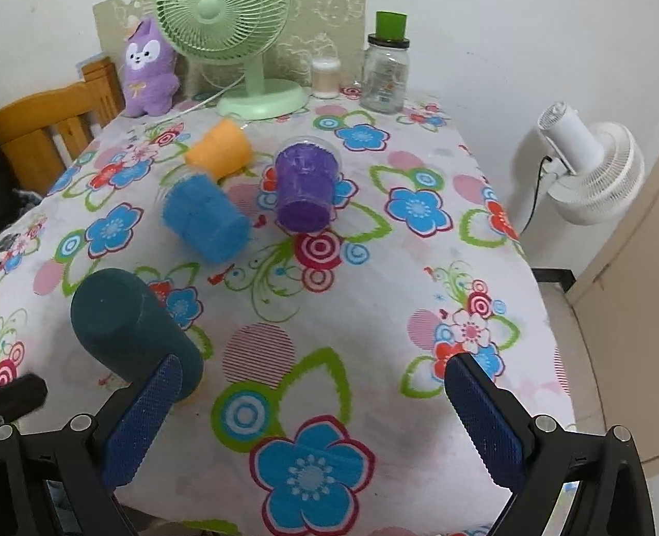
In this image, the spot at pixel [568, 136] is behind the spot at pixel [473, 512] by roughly 32 cm.
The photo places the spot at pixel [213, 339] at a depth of 25 cm.
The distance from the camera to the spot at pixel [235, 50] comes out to 38 cm.
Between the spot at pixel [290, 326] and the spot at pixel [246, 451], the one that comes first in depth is the spot at pixel [246, 451].
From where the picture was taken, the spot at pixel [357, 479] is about 19 cm away.
